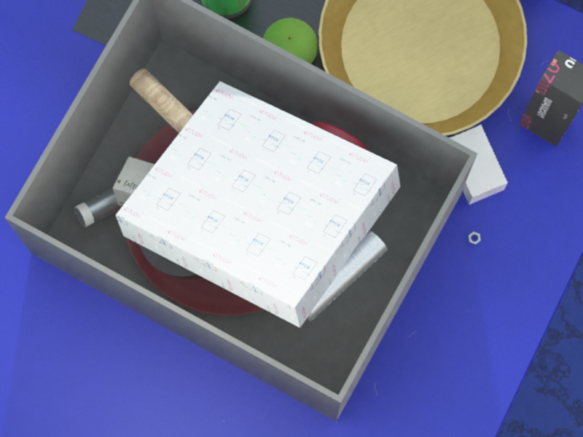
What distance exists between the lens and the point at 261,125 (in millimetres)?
2173

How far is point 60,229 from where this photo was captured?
7.708 ft

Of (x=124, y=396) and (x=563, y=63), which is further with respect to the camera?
(x=124, y=396)

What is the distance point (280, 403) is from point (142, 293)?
277 mm

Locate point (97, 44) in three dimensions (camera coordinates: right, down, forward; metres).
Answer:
(-0.228, -0.205, 2.395)

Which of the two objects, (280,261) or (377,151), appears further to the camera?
(377,151)

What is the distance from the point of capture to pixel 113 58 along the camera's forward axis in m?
2.202

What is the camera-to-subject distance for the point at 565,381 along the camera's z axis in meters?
3.038

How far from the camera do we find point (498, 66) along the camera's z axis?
7.820 feet

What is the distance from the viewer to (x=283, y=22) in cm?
234.5

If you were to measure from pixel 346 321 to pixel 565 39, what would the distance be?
42.3 centimetres

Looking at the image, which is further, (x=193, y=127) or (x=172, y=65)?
(x=172, y=65)

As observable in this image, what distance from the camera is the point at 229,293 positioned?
2.322 metres

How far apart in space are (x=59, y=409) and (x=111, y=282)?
0.219 meters

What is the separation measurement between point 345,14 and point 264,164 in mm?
318

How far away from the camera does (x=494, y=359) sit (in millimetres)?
2326

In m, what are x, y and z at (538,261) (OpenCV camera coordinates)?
(0.285, 0.049, 2.347)

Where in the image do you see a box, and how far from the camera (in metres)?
(484,167), 2.325 metres
